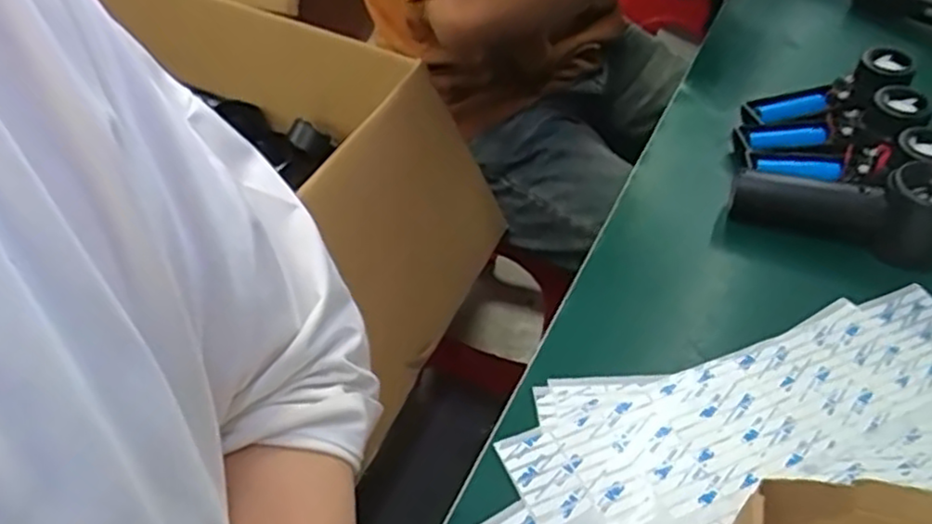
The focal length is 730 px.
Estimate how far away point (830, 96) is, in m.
0.63
